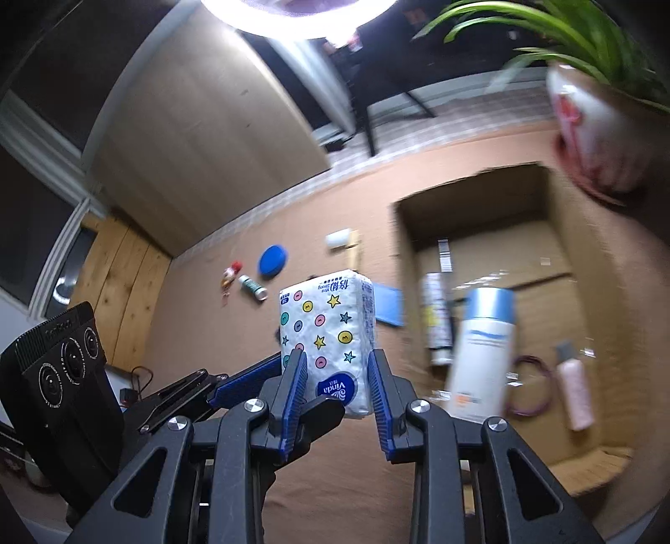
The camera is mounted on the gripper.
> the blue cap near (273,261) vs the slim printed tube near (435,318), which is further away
the blue cap
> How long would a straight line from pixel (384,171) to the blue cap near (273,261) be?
21.1 cm
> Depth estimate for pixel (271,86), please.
30.6 cm
